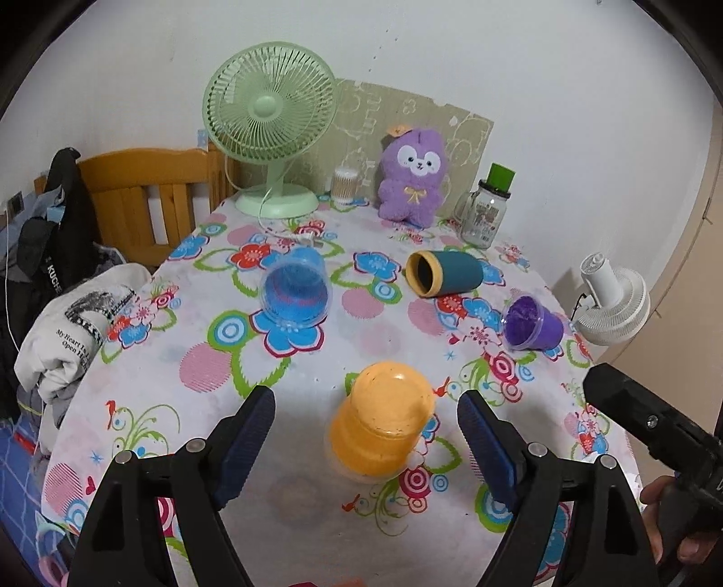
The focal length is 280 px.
The camera is separated from the orange cup near (380,422) by 5.9 in.
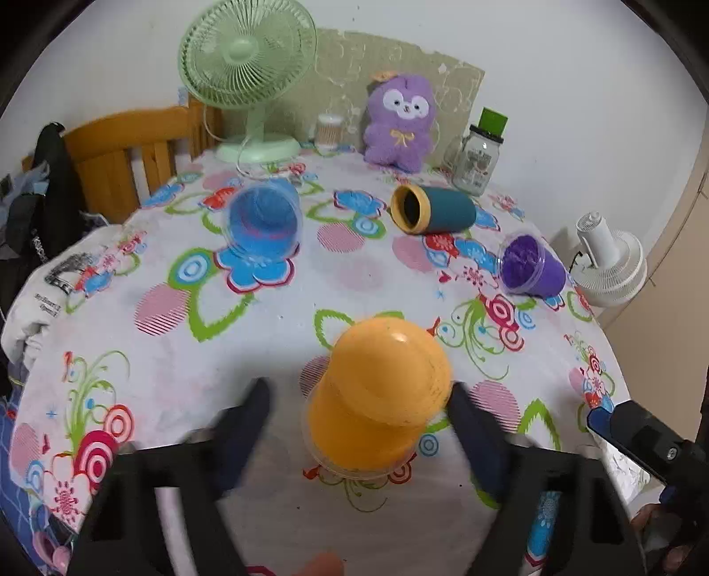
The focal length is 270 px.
The camera is separated from the spot at (205,408) by 5.9 in.
